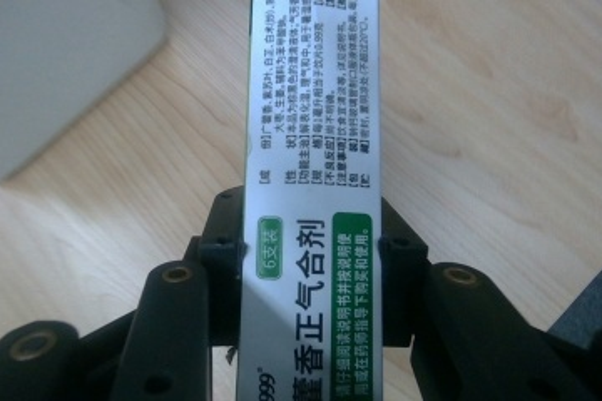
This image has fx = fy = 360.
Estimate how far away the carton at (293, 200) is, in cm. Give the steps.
Real size ≈ 3.0 cm
Endpoints: (244, 200), (380, 200)
Size in pixels = 380 − 244 = 136 px
Distance from the camera = focal length × real size / size in pixels = 360 × 3.0 / 136 = 7.9 cm
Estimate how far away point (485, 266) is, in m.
0.222
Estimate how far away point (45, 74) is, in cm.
18.7
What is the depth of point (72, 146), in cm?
23.6
